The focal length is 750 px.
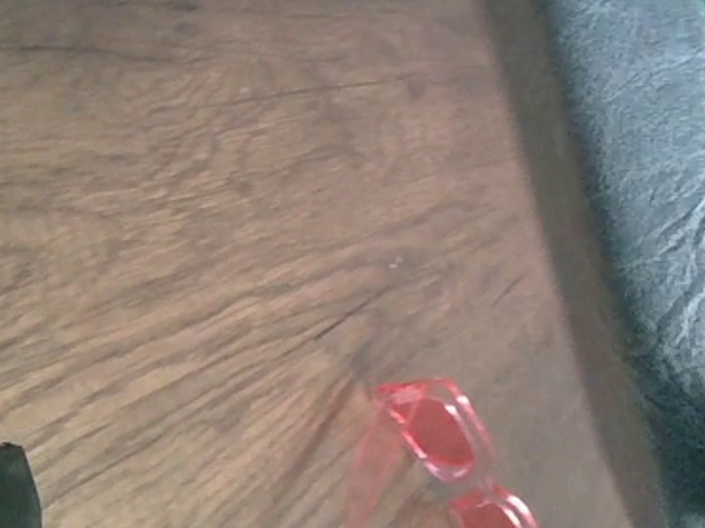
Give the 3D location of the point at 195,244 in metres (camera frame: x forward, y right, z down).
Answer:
(0.297, -0.062, -0.008)

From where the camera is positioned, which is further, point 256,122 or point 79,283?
point 256,122

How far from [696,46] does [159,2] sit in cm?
26.7

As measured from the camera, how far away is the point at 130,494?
0.254m

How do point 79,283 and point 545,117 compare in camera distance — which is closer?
point 545,117

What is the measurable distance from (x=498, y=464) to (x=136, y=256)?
0.287 metres

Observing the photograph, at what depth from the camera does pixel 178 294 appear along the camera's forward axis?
28.5cm

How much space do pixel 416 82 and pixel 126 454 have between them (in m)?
0.306

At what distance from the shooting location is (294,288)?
1.115 ft

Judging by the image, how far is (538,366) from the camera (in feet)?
1.781

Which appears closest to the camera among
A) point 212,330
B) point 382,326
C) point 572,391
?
point 212,330

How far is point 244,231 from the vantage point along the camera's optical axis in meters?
0.321

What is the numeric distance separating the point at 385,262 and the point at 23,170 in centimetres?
20.7

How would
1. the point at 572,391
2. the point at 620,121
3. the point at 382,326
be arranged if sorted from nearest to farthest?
1. the point at 620,121
2. the point at 382,326
3. the point at 572,391

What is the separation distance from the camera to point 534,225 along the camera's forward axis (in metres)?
0.592

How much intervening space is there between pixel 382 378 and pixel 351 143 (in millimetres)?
124

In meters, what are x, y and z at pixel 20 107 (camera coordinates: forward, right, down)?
(0.244, -0.109, -0.051)

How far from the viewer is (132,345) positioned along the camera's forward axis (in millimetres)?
264

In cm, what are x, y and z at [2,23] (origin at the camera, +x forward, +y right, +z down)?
(24.4, -11.6, -7.9)

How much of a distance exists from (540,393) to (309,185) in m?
0.267

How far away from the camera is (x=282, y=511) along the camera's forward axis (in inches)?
12.20

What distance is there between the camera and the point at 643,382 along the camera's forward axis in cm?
9.1

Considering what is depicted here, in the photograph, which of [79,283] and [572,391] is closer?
[79,283]
